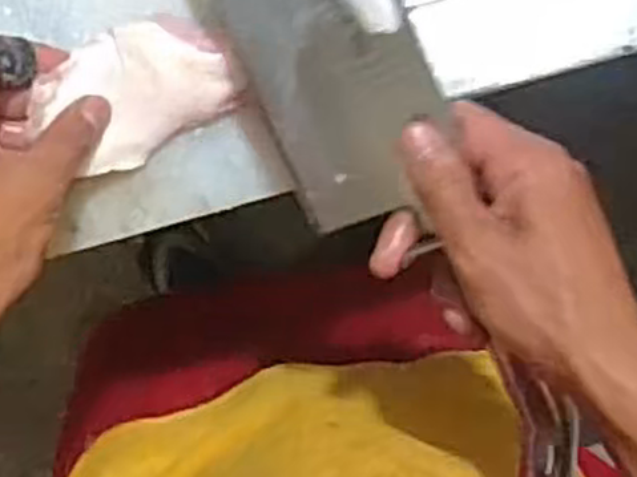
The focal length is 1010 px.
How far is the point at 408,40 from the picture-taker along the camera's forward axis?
1.378ft

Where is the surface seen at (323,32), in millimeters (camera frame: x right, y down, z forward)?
(2, -88, 427)

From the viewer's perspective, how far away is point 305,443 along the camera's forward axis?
542 millimetres

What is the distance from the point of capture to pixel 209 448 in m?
0.598

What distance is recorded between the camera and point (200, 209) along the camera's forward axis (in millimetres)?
499

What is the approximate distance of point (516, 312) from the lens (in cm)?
38.2

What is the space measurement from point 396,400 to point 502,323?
274mm

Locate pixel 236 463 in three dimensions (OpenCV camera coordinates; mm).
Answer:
(-44, 121, 562)

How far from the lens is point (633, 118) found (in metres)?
1.239

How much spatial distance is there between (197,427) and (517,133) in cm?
32.2

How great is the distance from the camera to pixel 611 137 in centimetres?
125.8

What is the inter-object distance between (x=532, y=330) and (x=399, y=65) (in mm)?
126

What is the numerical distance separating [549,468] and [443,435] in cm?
16.8

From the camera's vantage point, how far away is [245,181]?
493mm

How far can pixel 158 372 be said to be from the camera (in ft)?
2.911

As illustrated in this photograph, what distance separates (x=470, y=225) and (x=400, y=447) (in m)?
0.187

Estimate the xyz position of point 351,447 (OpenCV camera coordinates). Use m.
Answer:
(0.018, 0.108, 0.537)
